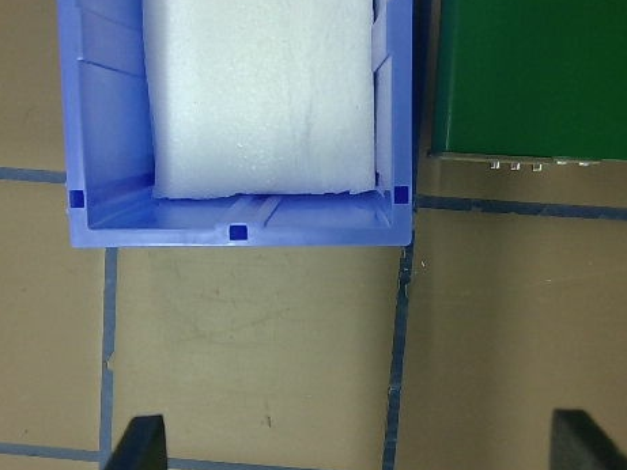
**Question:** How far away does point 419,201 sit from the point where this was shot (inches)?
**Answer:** 19.6 inches.

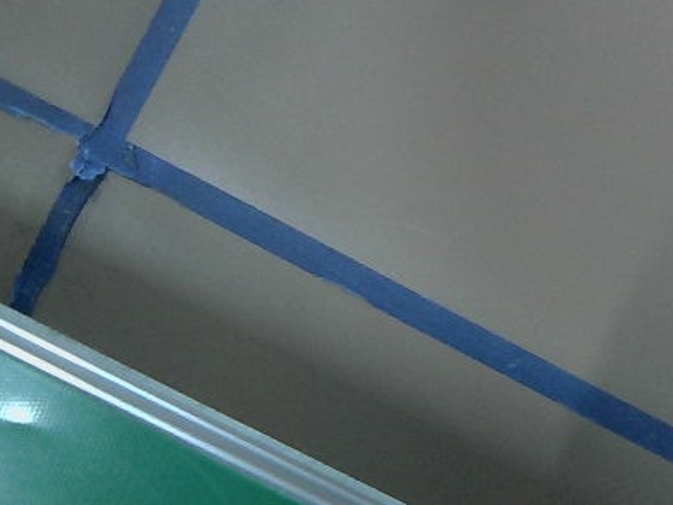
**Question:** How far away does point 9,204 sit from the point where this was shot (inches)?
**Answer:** 10.1 inches.

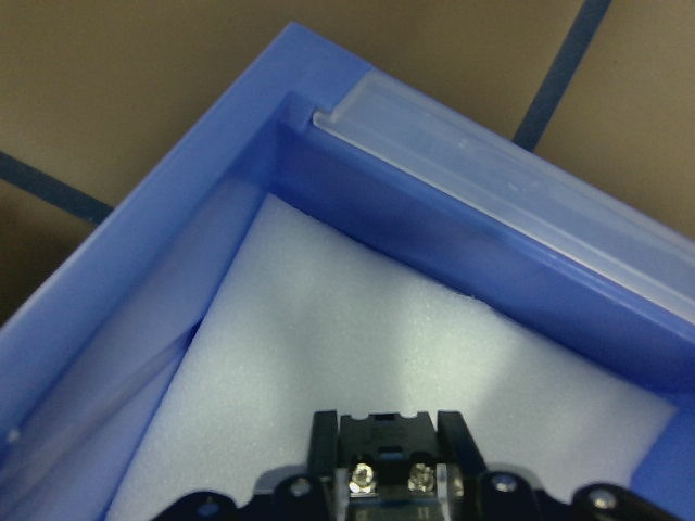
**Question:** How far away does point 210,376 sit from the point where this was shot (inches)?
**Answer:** 7.5 inches.

